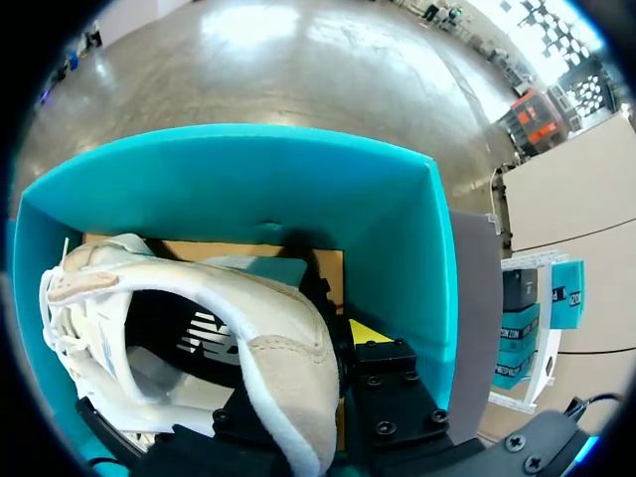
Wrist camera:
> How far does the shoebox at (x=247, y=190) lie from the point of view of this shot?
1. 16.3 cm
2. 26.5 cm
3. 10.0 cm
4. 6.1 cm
3.
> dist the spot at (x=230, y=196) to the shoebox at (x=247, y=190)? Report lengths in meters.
0.013 m
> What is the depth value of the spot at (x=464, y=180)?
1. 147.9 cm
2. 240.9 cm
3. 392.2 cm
1.
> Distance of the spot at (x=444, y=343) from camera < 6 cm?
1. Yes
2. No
2.
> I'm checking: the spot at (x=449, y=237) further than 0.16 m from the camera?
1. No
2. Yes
1.
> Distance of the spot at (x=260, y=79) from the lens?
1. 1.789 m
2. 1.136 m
2.
